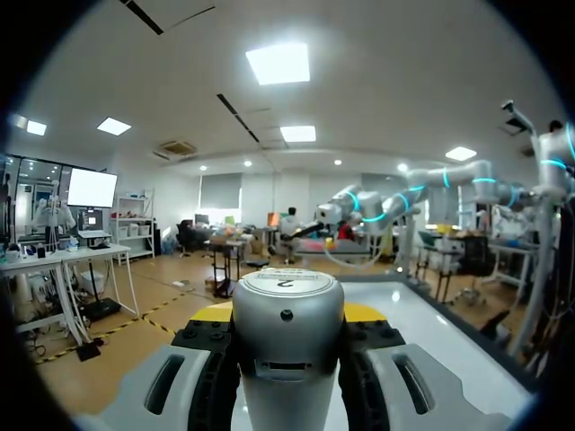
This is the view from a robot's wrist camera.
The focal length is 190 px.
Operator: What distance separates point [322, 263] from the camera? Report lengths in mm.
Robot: Somewhere near 3914 mm.
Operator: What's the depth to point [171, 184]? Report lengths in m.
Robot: 4.698 m.
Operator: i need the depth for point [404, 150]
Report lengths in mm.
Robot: Somewhere near 3494 mm.
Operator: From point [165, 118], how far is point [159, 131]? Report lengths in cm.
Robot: It comes to 52.1 cm.
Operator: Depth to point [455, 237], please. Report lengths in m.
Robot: 3.129 m or so.
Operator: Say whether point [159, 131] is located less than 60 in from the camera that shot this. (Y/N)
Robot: N
